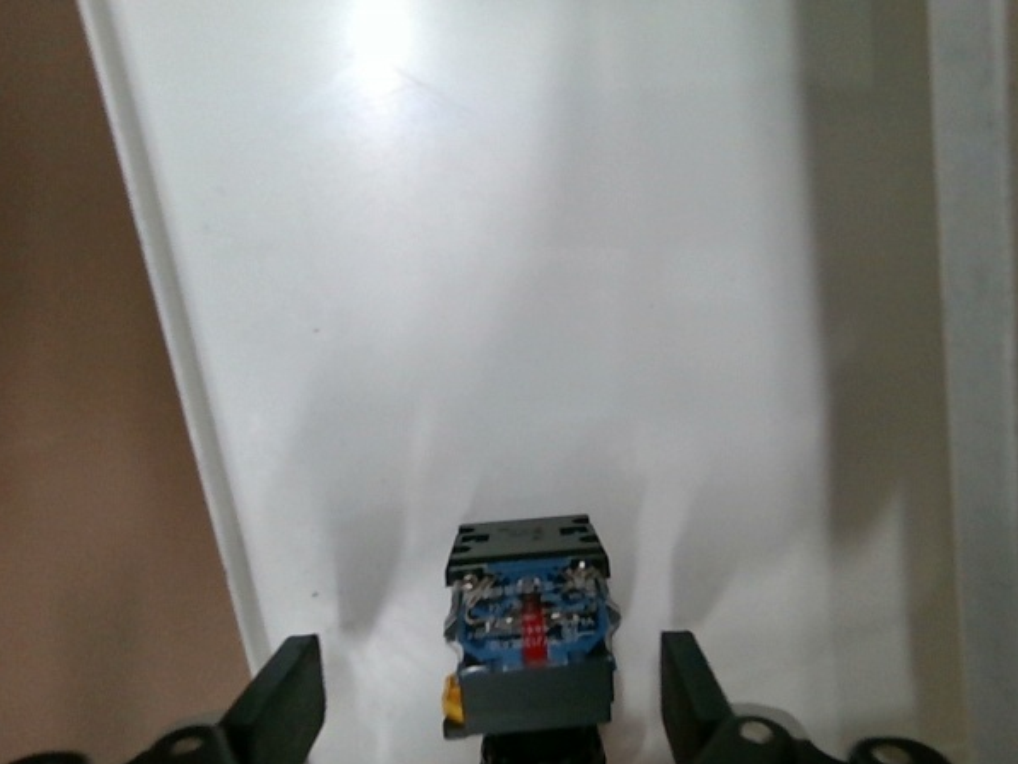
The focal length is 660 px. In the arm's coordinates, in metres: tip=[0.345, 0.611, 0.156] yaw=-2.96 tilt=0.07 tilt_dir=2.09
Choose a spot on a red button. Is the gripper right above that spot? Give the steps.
Red button: pixel (531, 640)
Spot straight below the gripper: (490, 652)
Offset right in the image: about 0.010 m
Offset up in the image: about 0.020 m
Image right, in the arm's axes = (cos(yaw), sin(yaw)) = (cos(-2.96), sin(-2.96)) = (-0.984, -0.181)
Image up, in the arm's axes = (-sin(yaw), cos(yaw)) = (0.181, -0.984)
Move = offset right * image right + offset up * image up = 0.010 * (-0.984, -0.181) + 0.020 * (0.181, -0.984) = (-0.006, -0.021) m
Goal = tip + move = (0.345, 0.611) + (-0.006, -0.021) = (0.339, 0.590) m
Distance to move = sqrt((-0.006)^2 + (-0.021)^2) = 0.022 m
Lined up (within 0.02 m)? 0.022 >= 0.02, so no
